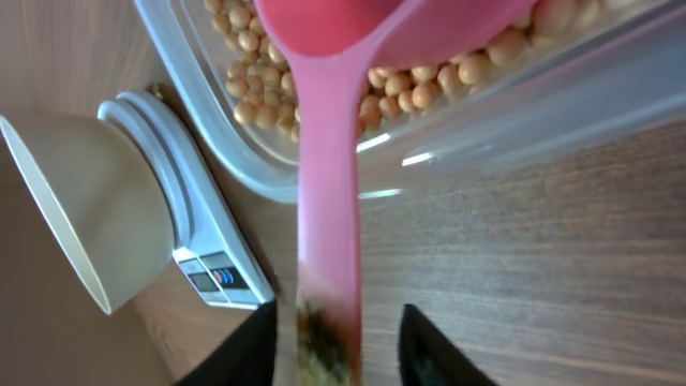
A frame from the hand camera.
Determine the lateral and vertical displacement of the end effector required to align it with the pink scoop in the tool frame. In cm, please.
0.0 cm left, then 7.1 cm up
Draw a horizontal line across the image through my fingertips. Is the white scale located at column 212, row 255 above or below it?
above
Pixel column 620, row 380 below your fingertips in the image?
yes
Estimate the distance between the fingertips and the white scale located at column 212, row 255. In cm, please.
about 23.5 cm
